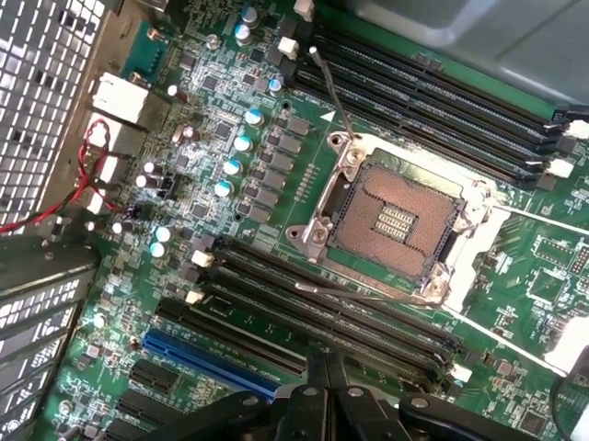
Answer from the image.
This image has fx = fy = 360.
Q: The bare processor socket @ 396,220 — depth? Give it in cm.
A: That's 20.0 centimetres.
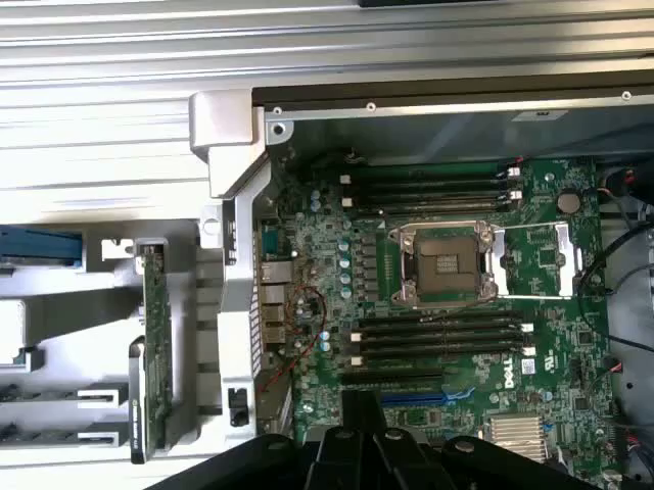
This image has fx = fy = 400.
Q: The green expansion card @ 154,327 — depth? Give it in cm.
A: That's 31.2 centimetres.
